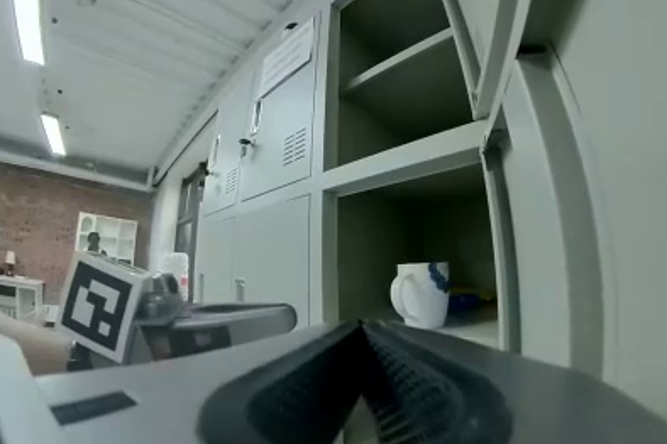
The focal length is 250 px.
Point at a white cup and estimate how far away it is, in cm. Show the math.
Location: (418, 290)
Edges: (391, 295), (447, 295)
Apparent span = 447 - 391 = 56 px
Actual span ≈ 7.7 cm
Distance from the camera = focal length * actual span / apparent span = 250 * 7.7 / 56 = 34.4 cm
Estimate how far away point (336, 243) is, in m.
0.385
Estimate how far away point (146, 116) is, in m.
2.322
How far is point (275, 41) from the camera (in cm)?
154.7
